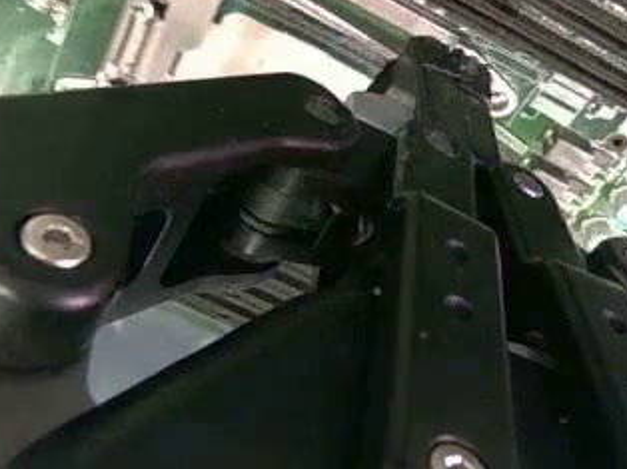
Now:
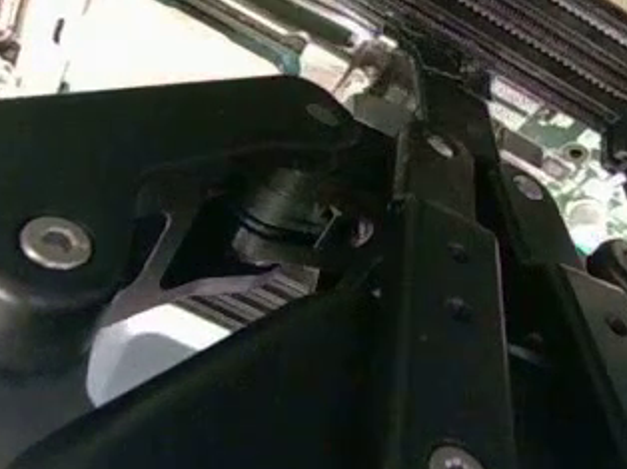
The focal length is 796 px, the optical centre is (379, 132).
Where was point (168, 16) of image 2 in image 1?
[277, 42]
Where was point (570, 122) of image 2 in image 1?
[614, 113]
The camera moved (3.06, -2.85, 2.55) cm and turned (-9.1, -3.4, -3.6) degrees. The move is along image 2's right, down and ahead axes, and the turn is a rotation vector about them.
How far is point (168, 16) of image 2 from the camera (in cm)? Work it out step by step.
Match in image 1: (277, 42)
Lens distortion: small
Corrected for the turn = (277, 42) rotated by (9.1, 3.4, 3.6) degrees = (332, -94)
Shift in x = 332 - 168 = 164 px
Pixels from centre = 332 - 379 = -47 px
Depth = (focal length * move right - pixels from centre * move ahead) / shift = (796 * 3.06 - (-47) * 2.55) / 164 = (2435.76 - (-119.85)) / 164 = 2555.61 / 164 = 15.6 cm
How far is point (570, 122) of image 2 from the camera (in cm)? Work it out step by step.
Match in image 1: (614, 113)
Lens distortion: small
Corrected for the turn = (614, 113) rotated by (9.1, 3.4, 3.6) degrees = (675, 0)
Shift in y = 0 - 122 = -122 px
Pixels from centre = 0 - 132 = -132 px
Depth = (focal length * move down - pixels from centre * move ahead) / shift = (796 * (-2.85) - (-132) * 2.55) / (-122) = (-2268.6 - (-336.6)) / (-122) = -1932 / (-122) = 15.8 cm
